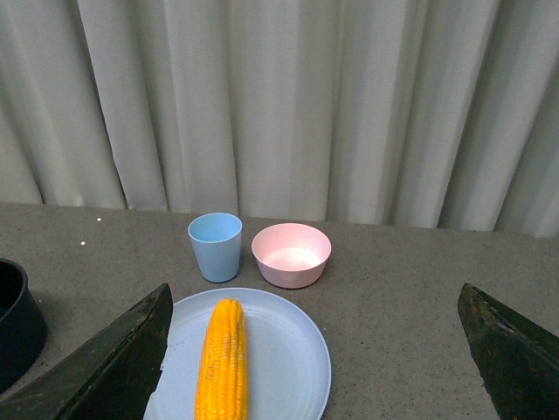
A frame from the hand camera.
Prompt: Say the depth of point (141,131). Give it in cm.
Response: Close to 59.6 cm.

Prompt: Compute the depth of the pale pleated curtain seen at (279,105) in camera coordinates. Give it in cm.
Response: Looks like 55.6 cm.

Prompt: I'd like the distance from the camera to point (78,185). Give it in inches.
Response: The camera is 26.6 in from point (78,185).

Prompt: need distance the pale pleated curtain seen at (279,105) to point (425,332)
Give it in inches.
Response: That's roughly 15.4 in.

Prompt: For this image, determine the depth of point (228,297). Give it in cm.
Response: That's 45.6 cm.

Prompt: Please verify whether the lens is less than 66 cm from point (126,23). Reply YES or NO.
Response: YES

